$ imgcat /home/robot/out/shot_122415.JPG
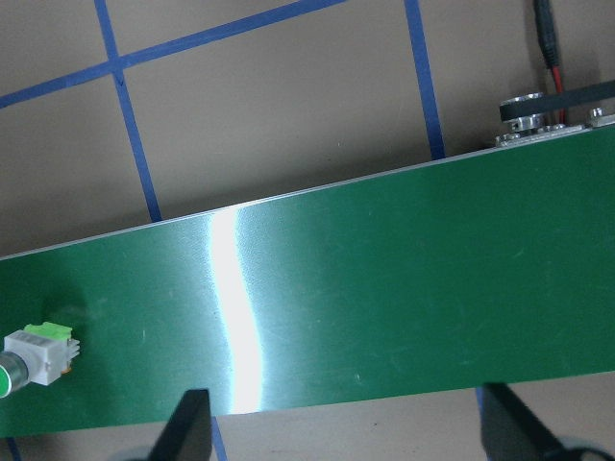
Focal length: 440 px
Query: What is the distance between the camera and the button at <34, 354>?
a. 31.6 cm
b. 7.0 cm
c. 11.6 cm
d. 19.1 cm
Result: a
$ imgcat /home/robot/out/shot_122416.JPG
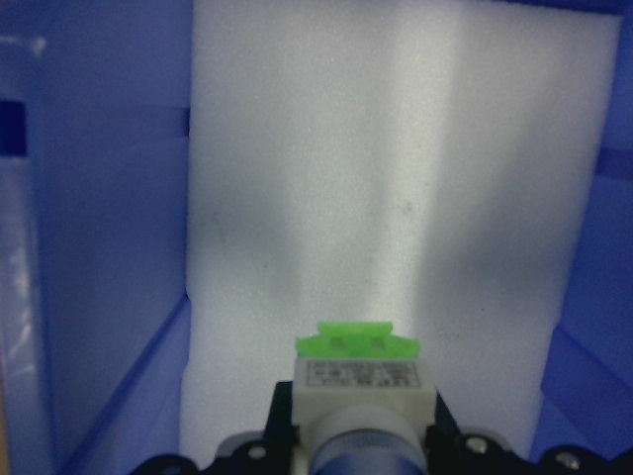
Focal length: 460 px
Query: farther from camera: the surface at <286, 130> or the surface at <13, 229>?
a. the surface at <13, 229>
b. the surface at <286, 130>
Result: b
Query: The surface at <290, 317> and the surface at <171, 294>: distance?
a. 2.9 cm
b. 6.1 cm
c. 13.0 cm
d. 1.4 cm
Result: b
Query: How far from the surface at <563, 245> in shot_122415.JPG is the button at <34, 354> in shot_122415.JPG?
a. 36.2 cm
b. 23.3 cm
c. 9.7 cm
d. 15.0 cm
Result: a
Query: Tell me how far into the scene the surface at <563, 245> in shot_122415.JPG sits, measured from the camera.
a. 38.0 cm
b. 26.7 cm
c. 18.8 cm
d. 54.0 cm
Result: b
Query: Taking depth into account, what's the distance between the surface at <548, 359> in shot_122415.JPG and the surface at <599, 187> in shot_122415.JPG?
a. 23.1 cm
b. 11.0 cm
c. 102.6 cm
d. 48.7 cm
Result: b
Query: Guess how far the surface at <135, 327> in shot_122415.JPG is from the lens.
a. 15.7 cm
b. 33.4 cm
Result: b
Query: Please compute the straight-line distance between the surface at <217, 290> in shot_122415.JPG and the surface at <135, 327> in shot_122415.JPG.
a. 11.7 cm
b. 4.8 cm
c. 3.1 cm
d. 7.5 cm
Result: d
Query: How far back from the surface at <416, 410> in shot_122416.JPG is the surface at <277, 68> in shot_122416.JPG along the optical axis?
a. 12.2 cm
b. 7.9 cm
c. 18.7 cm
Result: b
